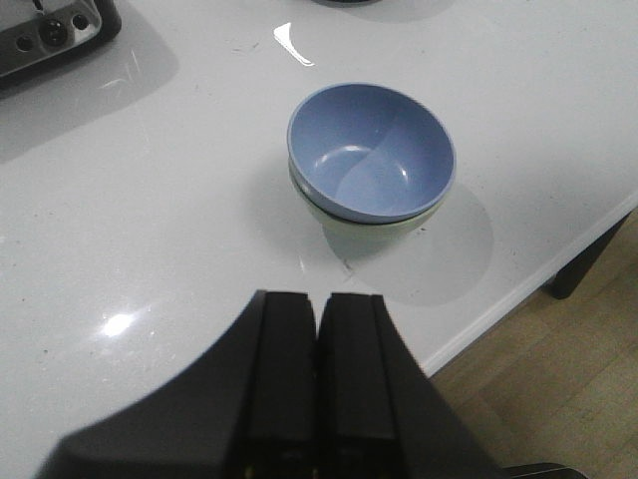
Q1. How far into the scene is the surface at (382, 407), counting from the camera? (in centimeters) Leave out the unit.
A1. 7.7

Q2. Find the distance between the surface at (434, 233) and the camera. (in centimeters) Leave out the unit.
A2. 41.8

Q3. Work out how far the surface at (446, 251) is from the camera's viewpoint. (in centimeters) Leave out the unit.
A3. 40.7

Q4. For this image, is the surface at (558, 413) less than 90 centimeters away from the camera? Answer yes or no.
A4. no

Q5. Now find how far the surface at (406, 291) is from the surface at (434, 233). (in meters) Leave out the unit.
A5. 0.062

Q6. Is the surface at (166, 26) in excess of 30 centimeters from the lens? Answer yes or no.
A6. yes

